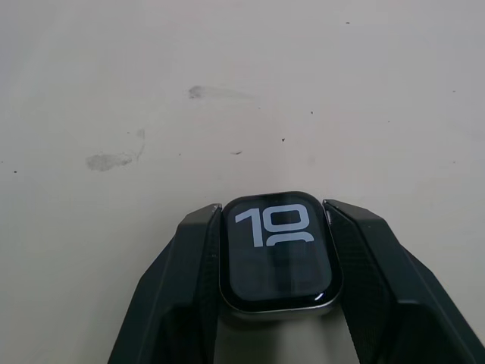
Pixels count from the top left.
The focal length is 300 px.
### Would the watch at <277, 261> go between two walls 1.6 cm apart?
nope

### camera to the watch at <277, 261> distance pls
3.3 in

